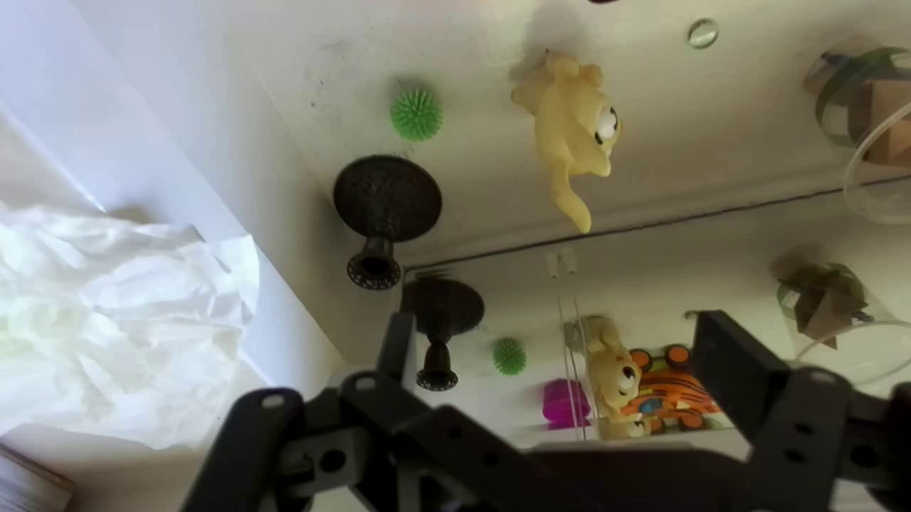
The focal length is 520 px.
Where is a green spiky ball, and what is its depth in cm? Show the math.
Pixel: (415, 107)
Opposite edges: (416, 90), (416, 141)
Apparent span = 141 − 90 = 51 px
Real span ≈ 3.5 cm
Distance = focal length × real span / apparent span = 520 × 3.5 / 51 = 35.7 cm
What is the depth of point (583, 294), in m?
0.53
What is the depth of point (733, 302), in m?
0.53
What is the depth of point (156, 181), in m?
0.26
